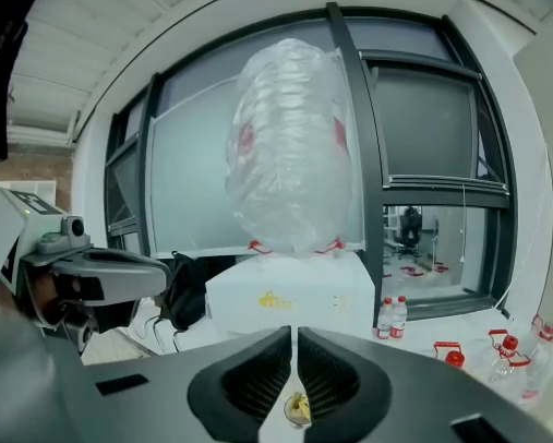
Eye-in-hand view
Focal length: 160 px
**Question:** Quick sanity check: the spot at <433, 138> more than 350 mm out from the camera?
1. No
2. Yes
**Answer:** 2. Yes

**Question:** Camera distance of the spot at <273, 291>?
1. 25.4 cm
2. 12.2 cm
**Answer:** 1. 25.4 cm

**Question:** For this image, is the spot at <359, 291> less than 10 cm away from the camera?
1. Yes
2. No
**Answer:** 2. No

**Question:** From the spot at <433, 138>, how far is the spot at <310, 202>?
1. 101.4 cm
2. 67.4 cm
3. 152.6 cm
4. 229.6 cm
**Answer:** 1. 101.4 cm

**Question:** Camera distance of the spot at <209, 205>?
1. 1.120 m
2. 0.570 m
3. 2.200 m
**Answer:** 1. 1.120 m

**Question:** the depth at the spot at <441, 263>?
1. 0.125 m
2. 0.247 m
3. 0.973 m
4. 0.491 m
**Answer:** 3. 0.973 m

